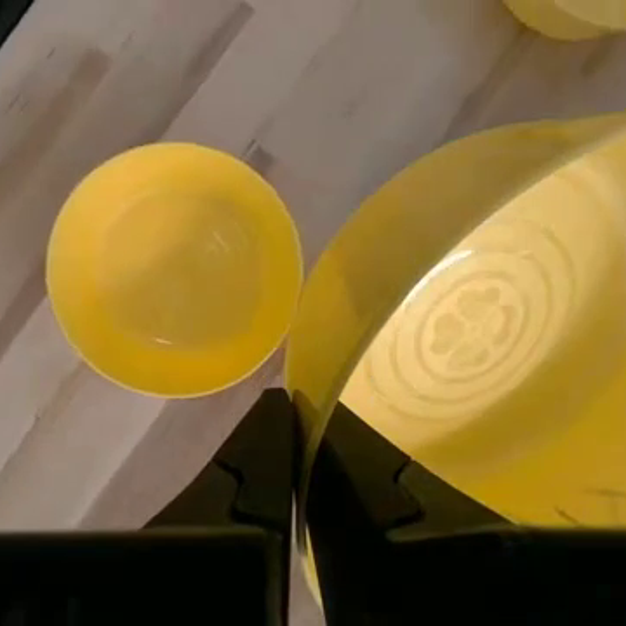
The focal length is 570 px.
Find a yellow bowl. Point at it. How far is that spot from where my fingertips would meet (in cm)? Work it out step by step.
Where the fingertips would meet: at (298, 410), depth ≈ 10.9 cm
Yellow bowl: at (174, 268), depth ≈ 30.7 cm
Forward = object depth - fingertip depth = 30.7 - 10.9 = 19.8 cm
Right of the fingertips ≈ -4.8 cm
Down from the fingertips ≈ -4.3 cm
Distance = √(forward² + right² + down²) = √(19.8² + (-4.8)² + (-4.3)²) = 20.8 cm
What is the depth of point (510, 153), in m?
0.09
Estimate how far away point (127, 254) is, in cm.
30.4
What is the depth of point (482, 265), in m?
0.13
